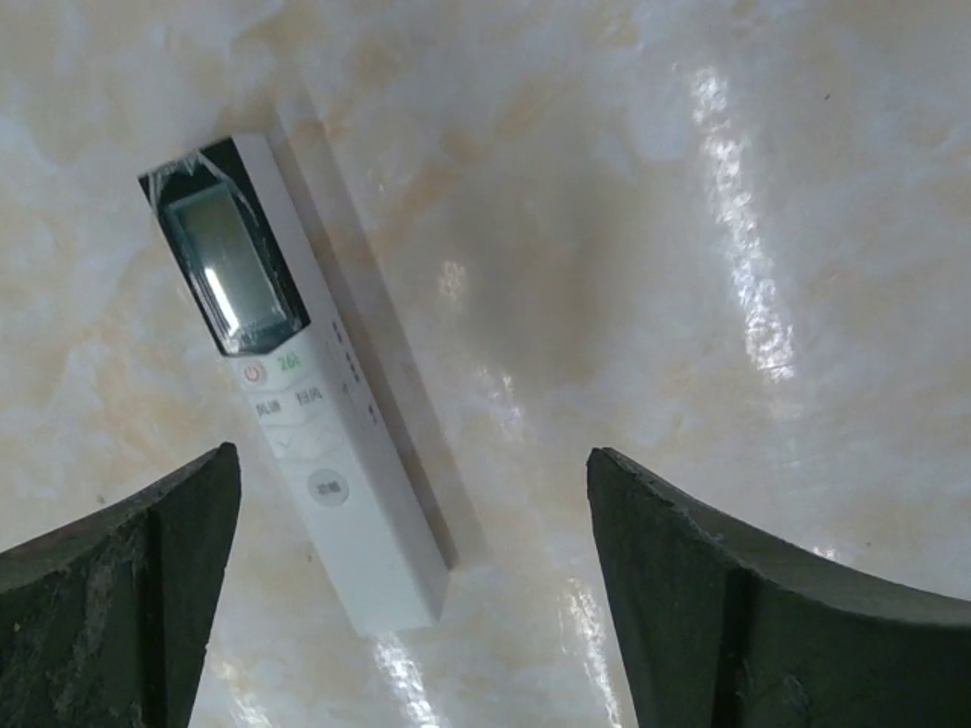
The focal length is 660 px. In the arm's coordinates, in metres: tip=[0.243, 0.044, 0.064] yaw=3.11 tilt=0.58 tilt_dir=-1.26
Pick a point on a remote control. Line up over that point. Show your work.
Remote control: at (295, 440)
Going straight down, the gripper lands at: (452, 381)
Error right in the image ≈ -0.041 m
Error up in the image ≈ -0.012 m
Image right, in the arm's axes = (cos(yaw), sin(yaw)) = (cos(3.11), sin(3.11)) = (-1.000, 0.032)
Image up, in the arm's axes = (-sin(yaw), cos(yaw)) = (-0.032, -1.000)
Move = error right × image right + error up × image up = -0.041 × (-1.000, 0.032) + (-0.012) × (-0.032, -1.000) = (0.041, 0.011) m
Target = tip + move = (0.243, 0.044) + (0.041, 0.011) = (0.284, 0.055) m
Length of the move = √(0.041² + 0.011²) = 0.042 m
Already lined up (within 0.02 m)? 0.042 ≥ 0.02, so no
